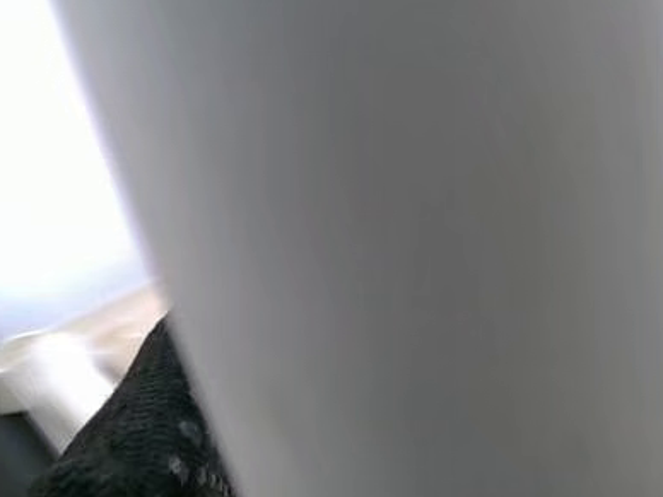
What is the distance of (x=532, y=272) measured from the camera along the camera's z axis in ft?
0.15

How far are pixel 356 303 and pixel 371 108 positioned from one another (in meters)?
0.01

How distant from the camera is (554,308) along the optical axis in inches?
1.90

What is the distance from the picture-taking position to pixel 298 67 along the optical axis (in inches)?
1.57

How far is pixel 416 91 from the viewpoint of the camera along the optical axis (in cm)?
4.0

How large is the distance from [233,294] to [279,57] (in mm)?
22

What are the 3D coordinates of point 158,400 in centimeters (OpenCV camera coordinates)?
(-1.7, 1.5, 6.7)

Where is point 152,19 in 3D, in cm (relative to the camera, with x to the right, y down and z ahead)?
(-1.1, -1.4, 4.2)

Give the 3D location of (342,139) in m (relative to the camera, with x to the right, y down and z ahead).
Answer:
(0.001, -0.006, 0.041)

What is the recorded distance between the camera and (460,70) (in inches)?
1.57

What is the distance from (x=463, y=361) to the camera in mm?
49

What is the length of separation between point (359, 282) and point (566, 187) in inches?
0.59

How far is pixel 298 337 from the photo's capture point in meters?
0.05

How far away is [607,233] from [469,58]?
16 millimetres

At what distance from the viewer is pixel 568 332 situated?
49 millimetres

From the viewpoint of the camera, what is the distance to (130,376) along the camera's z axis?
7.6 centimetres

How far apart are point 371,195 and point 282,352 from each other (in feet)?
0.06

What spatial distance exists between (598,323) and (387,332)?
1.5 cm
